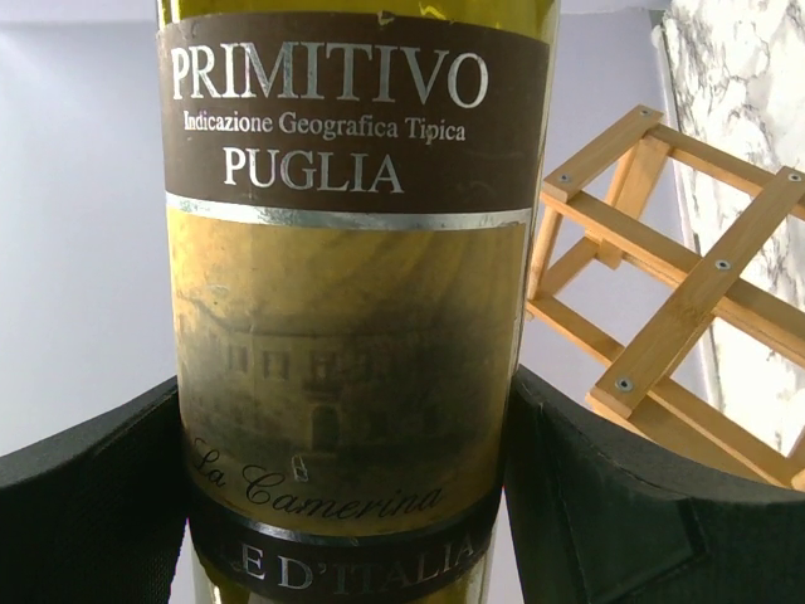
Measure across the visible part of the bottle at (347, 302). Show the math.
Actual size ~ 6.4 cm
Edge pixels: (174, 302), (522, 302)
Size in the image = 522 - 174 = 348 px
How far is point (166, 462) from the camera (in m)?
0.110
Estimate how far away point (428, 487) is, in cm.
9.8
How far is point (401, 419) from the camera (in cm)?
9.2
